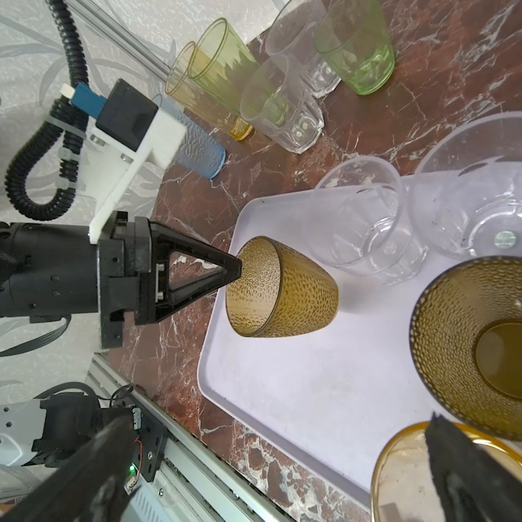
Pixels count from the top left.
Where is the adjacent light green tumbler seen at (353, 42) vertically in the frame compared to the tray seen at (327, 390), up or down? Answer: Up.
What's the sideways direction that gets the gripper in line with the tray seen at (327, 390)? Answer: Right.
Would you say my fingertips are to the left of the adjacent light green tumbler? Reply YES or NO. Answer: YES.
